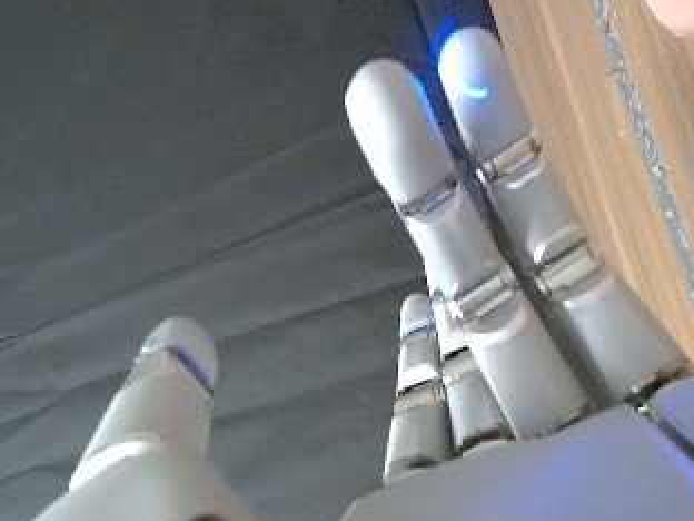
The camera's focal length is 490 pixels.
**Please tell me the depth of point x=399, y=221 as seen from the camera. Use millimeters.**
581 millimeters

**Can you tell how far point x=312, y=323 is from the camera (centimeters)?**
58.9 centimeters

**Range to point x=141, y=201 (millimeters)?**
699 millimeters

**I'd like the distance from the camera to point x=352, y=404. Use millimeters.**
554 millimeters

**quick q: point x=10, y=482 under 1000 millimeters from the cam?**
yes

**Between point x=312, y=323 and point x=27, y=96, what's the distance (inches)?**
20.8 inches

